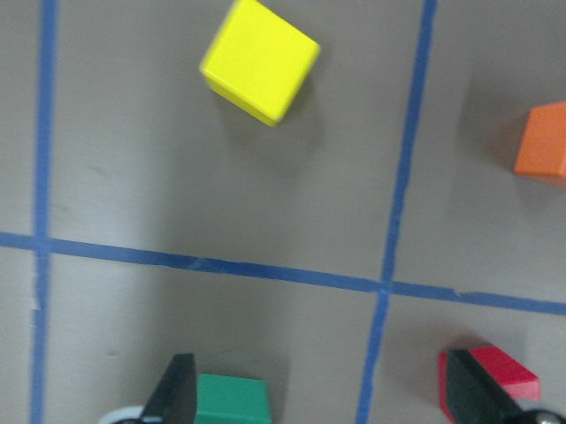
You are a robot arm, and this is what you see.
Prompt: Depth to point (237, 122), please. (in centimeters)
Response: 30.8

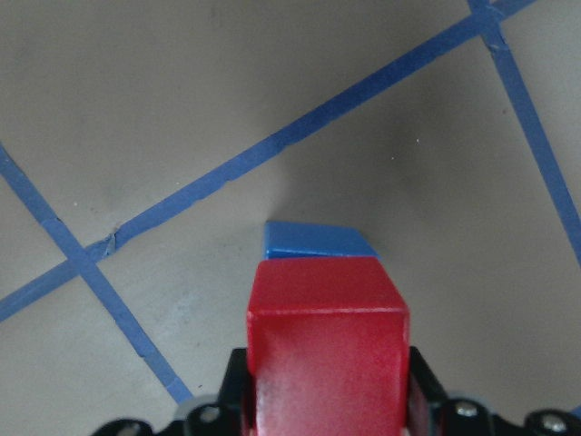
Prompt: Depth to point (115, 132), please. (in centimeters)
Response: 20.6

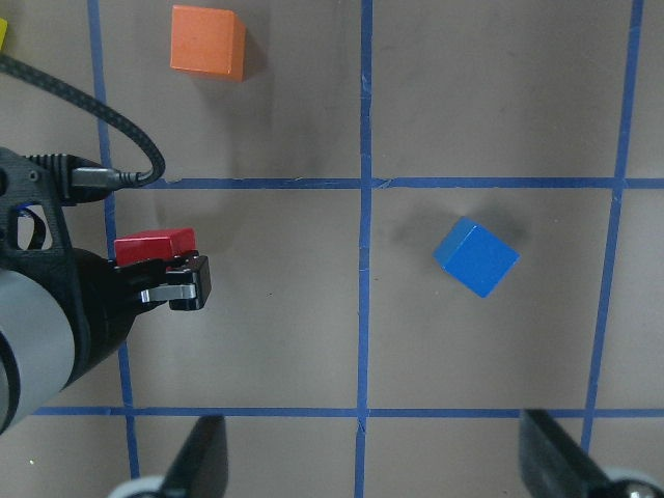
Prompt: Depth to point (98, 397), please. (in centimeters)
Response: 50.8

